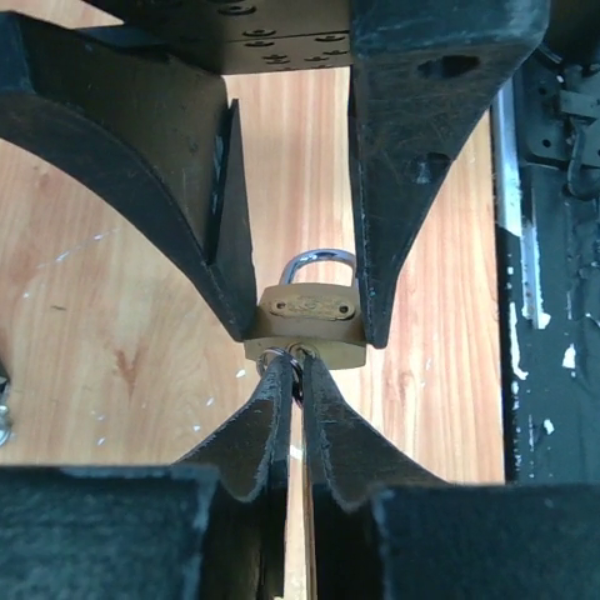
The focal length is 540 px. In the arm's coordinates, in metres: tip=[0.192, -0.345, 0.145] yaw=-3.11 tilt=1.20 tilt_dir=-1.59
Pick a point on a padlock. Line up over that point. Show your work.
Padlock: pixel (308, 318)
Spot straight below the gripper: (266, 418)
Error right in the picture ≈ 0.005 m
Error up in the picture ≈ 0.018 m
Picture right, in the arm's axes = (cos(yaw), sin(yaw)) = (cos(-3.11), sin(-3.11)) = (-1.000, -0.032)
Picture up, in the arm's axes = (-sin(yaw), cos(yaw)) = (0.032, -1.000)
Move = error right × picture right + error up × picture up = 0.005 × (-1.000, -0.032) + 0.018 × (0.032, -1.000) = (-0.004, -0.018) m
Goal = tip + move = (0.192, -0.345) + (-0.004, -0.018) = (0.188, -0.363) m
Distance to move = √((-0.004)² + (-0.018)²) = 0.018 m
Lined up before the move (within 0.02 m)? 0.018 < 0.02, so yes
